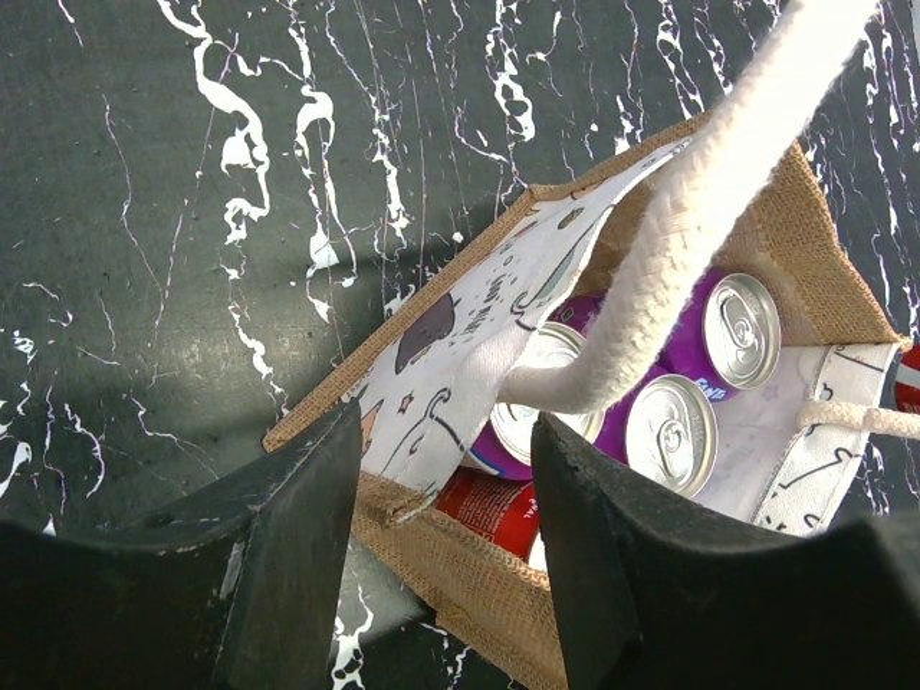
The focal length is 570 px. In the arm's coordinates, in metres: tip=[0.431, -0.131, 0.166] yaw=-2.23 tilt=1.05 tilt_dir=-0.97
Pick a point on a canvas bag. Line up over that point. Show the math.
Canvas bag: pixel (490, 600)
Going straight down, the gripper lands at: (442, 420)
Offset right in the image ≈ 0.038 m
Offset up in the image ≈ -0.063 m
Image right, in the arm's axes = (cos(yaw), sin(yaw)) = (cos(-2.23), sin(-2.23)) = (-0.612, -0.790)
Image up, in the arm's axes = (-sin(yaw), cos(yaw)) = (0.790, -0.612)
Move = offset right * image right + offset up * image up = 0.038 * (-0.612, -0.790) + (-0.063) * (0.790, -0.612) = (-0.073, 0.009) m
Goal = tip + move = (0.431, -0.131) + (-0.073, 0.009) = (0.358, -0.122) m
Length of the move = sqrt((-0.073)^2 + 0.009^2) = 0.074 m
Lined up to begin with (within 0.02 m)? 0.074 >= 0.02, so no
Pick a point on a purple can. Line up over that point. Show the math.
Purple can: pixel (723, 345)
Going straight down, the gripper lands at: (442, 420)
Offset right in the image ≈ 0.155 m
Offset up in the image ≈ 0.032 m
Image right, in the arm's axes = (cos(yaw), sin(yaw)) = (cos(-2.23), sin(-2.23)) = (-0.612, -0.790)
Image up, in the arm's axes = (-sin(yaw), cos(yaw)) = (0.790, -0.612)
Move = offset right * image right + offset up * image up = 0.155 * (-0.612, -0.790) + 0.032 * (0.790, -0.612) = (-0.070, -0.142) m
Goal = tip + move = (0.431, -0.131) + (-0.070, -0.142) = (0.361, -0.273) m
Length of the move = sqrt((-0.070)^2 + (-0.142)^2) = 0.158 m
Lined up to begin with (within 0.02 m)? 0.158 >= 0.02, so no
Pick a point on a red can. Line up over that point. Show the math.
Red can: pixel (493, 506)
Going straight down, the gripper lands at: (442, 420)
Offset right in the image ≈ 0.051 m
Offset up in the image ≈ -0.034 m
Image right, in the arm's axes = (cos(yaw), sin(yaw)) = (cos(-2.23), sin(-2.23)) = (-0.612, -0.790)
Image up, in the arm's axes = (-sin(yaw), cos(yaw)) = (0.790, -0.612)
Move = offset right * image right + offset up * image up = 0.051 * (-0.612, -0.790) + (-0.034) * (0.790, -0.612) = (-0.058, -0.019) m
Goal = tip + move = (0.431, -0.131) + (-0.058, -0.019) = (0.373, -0.150) m
Length of the move = sqrt((-0.058)^2 + (-0.019)^2) = 0.061 m
Lined up to begin with (within 0.02 m)? 0.061 >= 0.02, so no
